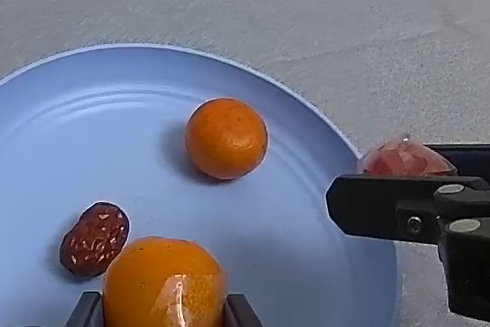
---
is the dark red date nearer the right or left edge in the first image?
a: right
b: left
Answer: b: left
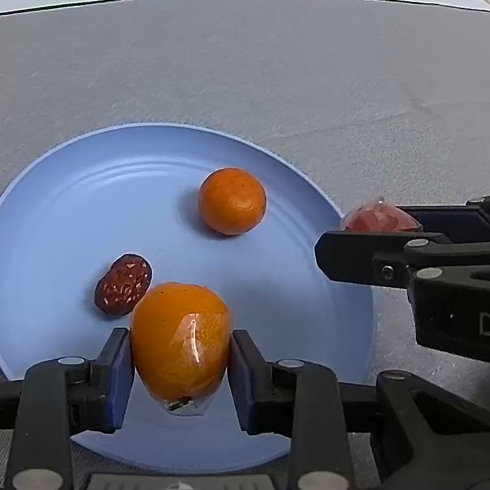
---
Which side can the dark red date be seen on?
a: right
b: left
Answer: b: left
